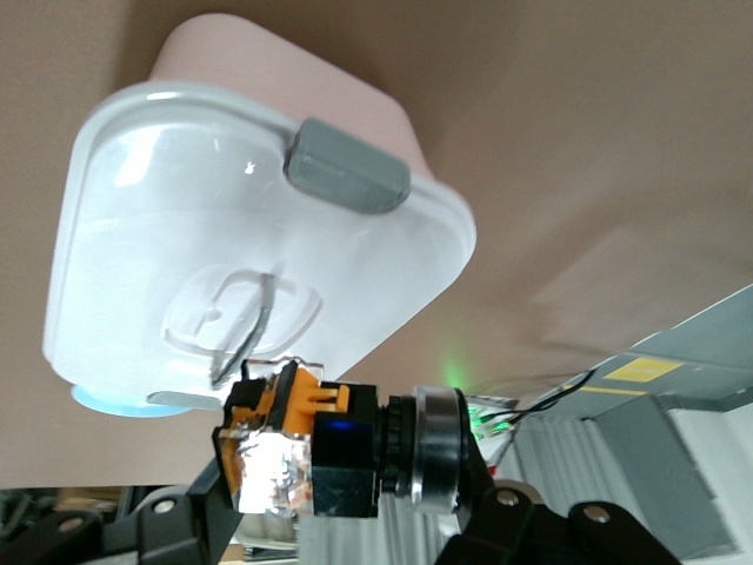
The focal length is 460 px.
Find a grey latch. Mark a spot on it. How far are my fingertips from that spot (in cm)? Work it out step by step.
Where the fingertips would meet: at (349, 450), depth ≈ 16.4 cm
Grey latch: at (331, 165), depth ≈ 22.1 cm
Ahead = object depth - fingertip depth = 22.1 - 16.4 = 5.7 cm
Right of the fingertips ≈ -1.2 cm
Down from the fingertips ≈ -11.7 cm
Straight-line distance = √(ahead² + right² + down²) = √(5.7² + (-1.2)² + (-11.7)²) = 13.1 cm
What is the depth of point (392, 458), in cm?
12.3
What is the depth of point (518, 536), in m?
0.096
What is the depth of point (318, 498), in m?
0.124
